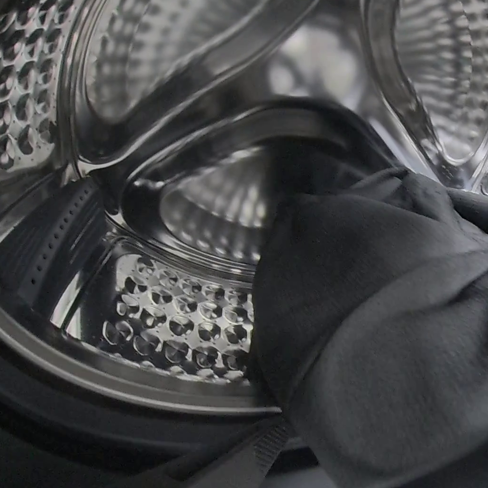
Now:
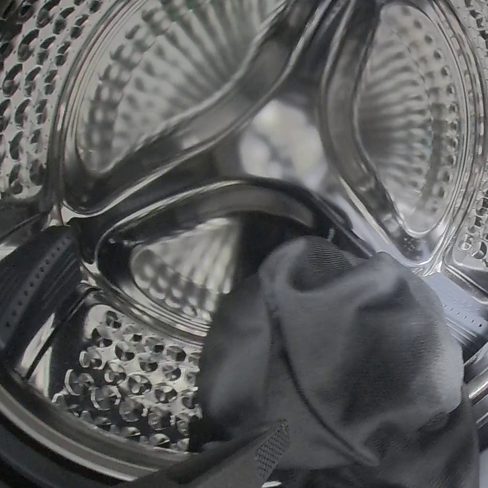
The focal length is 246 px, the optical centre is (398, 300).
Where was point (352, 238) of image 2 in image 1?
[390, 160]
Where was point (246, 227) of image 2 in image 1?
[278, 155]
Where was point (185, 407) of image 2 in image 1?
[230, 342]
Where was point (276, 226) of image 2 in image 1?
[311, 150]
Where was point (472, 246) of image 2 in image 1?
out of view
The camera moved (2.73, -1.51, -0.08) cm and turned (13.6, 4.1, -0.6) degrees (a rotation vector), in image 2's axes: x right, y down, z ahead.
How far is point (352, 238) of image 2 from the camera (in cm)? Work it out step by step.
In image 1: (390, 160)
Lens distortion: too large to triangulate
Estimated depth ≈ 28.3 cm
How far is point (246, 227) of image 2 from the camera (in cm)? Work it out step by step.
In image 1: (278, 155)
Lens distortion: too large to triangulate
Estimated depth ≈ 22.1 cm
